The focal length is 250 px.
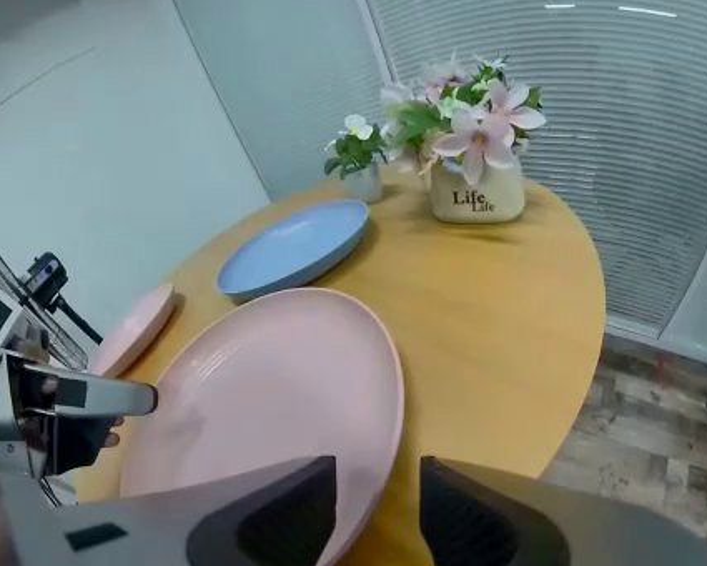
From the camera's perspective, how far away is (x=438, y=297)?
22.2 cm

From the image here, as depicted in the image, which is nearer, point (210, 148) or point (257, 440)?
point (257, 440)

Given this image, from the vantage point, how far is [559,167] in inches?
25.09

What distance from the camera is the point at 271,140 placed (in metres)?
1.36

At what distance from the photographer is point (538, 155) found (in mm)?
666

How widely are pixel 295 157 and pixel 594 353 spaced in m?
1.49

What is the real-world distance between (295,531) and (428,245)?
0.30 metres

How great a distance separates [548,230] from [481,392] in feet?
0.75

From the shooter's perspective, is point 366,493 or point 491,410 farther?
point 491,410

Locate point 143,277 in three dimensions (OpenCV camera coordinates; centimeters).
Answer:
(-128.1, -8.9, 134.3)

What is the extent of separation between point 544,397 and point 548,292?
4.03 inches

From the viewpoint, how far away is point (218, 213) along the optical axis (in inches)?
61.14

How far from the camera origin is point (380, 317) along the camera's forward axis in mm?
226

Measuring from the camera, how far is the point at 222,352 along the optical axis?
0.797ft

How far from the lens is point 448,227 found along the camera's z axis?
1.056 feet

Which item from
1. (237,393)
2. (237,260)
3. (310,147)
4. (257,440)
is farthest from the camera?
(310,147)

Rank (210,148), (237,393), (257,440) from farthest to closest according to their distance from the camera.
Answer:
(210,148)
(237,393)
(257,440)

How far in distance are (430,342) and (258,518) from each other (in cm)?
16.3

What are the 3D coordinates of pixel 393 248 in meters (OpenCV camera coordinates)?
(0.050, -0.044, 0.321)

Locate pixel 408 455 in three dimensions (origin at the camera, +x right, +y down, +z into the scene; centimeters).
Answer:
(3.1, 9.8, 12.1)

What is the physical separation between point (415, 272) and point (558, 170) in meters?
0.78

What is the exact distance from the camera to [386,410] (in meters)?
0.13
